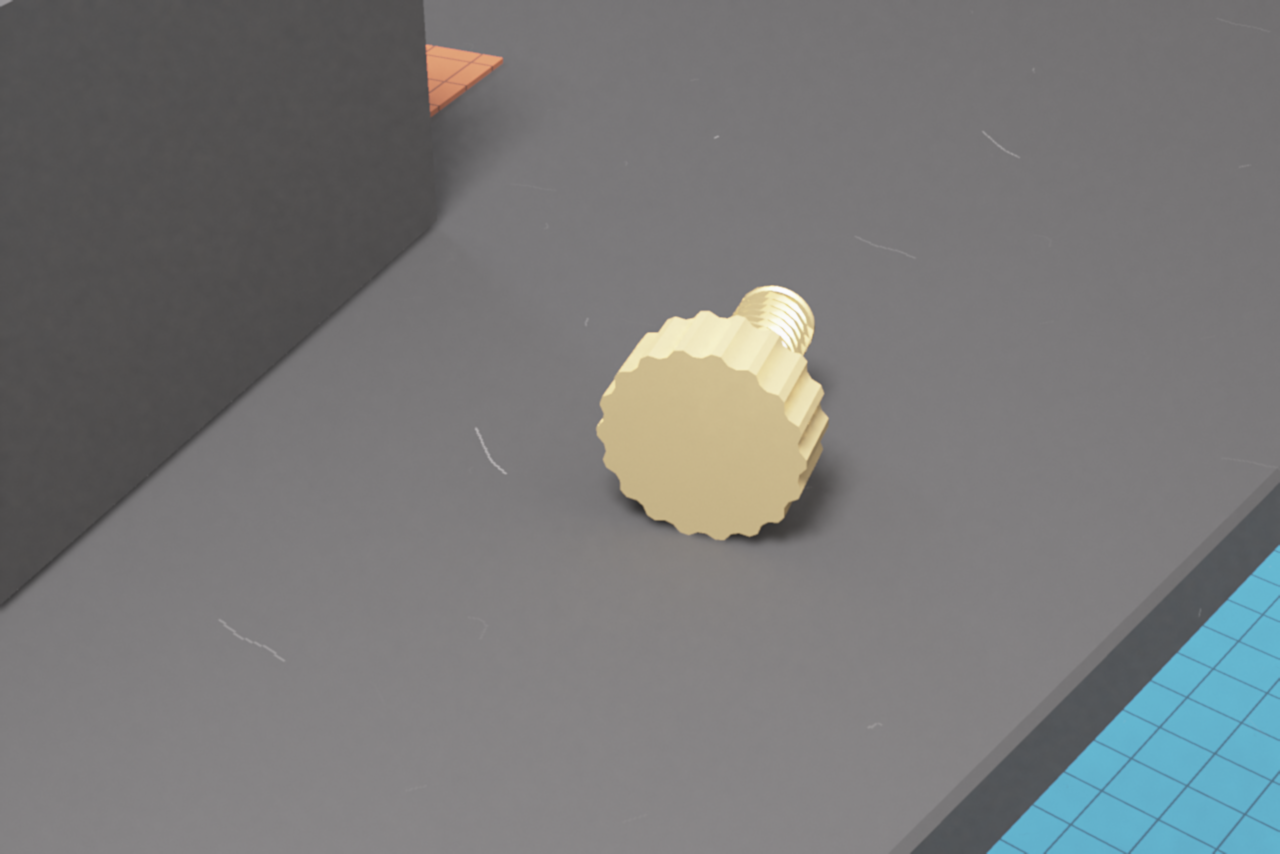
**What's the distance to the bolt near (718, 417) from the camera position?
(A) 403 mm
(B) 858 mm**
(A)

**Looking at this photo, is the spot at pixel (708, 459) farther from the camera than the spot at pixel (630, 795)?
(A) No
(B) Yes**
(B)

**Guess how far the spot at pixel (144, 145) is from the lens.
(A) 277 mm
(B) 126 mm
(C) 187 mm
(D) 411 mm**
(D)

**Which is nearer to us in this shot, the spot at pixel (791, 104) or the spot at pixel (259, 431)?
(A) the spot at pixel (259, 431)
(B) the spot at pixel (791, 104)**
(A)

